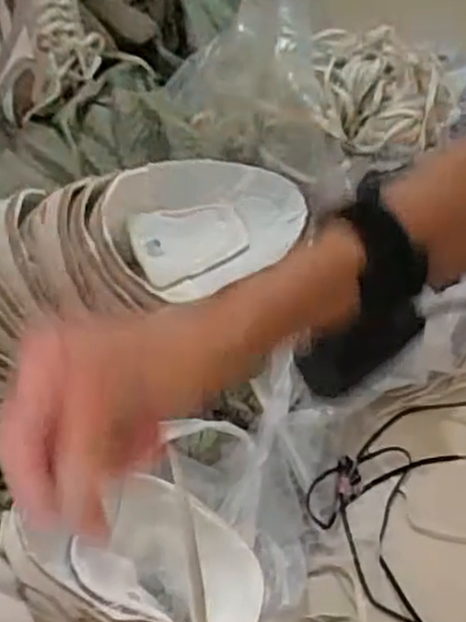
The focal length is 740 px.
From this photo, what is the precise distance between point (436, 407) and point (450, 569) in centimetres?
19.3

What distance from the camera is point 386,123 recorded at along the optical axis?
2.742 feet

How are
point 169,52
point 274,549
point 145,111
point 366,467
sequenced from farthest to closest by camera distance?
point 169,52
point 145,111
point 366,467
point 274,549

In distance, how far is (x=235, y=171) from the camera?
0.861m

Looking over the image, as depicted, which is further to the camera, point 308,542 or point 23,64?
point 23,64

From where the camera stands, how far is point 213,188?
2.845 feet

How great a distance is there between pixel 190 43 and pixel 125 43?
9.5 centimetres

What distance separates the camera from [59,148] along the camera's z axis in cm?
95.0

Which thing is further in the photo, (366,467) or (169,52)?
(169,52)

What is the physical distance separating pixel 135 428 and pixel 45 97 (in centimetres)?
75.8

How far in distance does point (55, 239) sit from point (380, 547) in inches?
17.51

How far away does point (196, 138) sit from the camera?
0.927 metres

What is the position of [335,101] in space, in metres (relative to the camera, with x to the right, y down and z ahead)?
(0.117, -0.225, 0.856)

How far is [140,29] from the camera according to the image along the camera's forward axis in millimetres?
1112

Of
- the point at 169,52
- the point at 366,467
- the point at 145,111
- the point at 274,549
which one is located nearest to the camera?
the point at 274,549

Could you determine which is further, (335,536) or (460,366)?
(460,366)

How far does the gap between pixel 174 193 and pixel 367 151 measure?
222mm

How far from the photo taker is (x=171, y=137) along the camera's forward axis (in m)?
0.931

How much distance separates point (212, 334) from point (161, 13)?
961 millimetres

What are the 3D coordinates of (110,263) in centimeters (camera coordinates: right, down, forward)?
(-11.7, -4.2, 75.5)

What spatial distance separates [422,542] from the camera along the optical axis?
73.5cm

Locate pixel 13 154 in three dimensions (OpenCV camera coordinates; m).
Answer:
(-0.253, -0.175, 0.937)

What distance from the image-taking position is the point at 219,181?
0.862 metres
